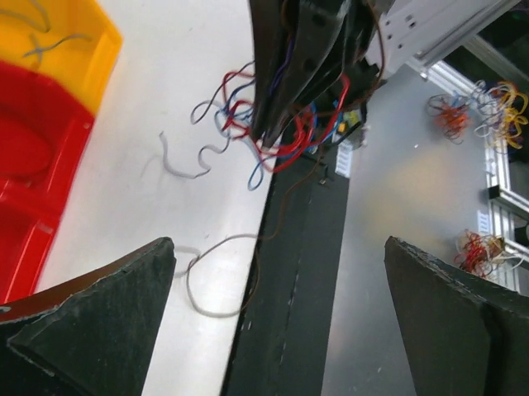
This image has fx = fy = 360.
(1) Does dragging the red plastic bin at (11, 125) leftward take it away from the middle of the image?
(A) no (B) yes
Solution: B
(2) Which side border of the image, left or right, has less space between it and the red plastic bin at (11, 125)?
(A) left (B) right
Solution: A
